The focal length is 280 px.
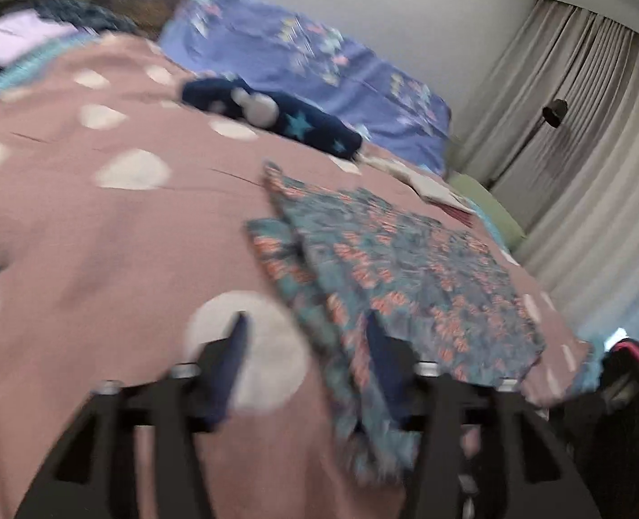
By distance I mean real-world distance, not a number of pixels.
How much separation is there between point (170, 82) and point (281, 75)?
576 millimetres

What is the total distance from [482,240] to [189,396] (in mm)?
630

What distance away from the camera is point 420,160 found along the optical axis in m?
1.205

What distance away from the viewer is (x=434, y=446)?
50 millimetres

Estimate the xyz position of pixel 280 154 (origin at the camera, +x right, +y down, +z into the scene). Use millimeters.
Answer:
(-48, -132, 331)

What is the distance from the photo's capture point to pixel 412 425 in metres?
0.067

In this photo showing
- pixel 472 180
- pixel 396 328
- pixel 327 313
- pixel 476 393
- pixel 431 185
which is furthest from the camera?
pixel 472 180

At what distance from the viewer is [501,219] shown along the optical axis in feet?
3.563

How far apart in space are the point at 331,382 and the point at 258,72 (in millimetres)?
1035

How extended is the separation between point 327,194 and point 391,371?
23.2 cm

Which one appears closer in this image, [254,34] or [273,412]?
[273,412]

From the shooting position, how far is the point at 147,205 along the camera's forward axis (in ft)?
0.517

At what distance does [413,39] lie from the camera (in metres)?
1.050

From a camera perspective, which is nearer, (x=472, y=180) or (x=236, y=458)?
(x=236, y=458)

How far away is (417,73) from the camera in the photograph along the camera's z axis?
119.5cm

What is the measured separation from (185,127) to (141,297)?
0.250m

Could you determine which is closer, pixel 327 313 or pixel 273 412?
pixel 273 412

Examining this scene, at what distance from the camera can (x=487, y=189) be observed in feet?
4.341

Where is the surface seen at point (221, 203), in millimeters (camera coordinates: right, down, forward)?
(-74, -42, 198)

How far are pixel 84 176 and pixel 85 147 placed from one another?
0.055 metres

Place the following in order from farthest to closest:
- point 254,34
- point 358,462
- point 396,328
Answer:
point 254,34
point 396,328
point 358,462

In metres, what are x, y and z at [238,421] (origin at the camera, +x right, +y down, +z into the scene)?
(-0.033, 0.069, 0.099)

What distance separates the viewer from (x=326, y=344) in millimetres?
146
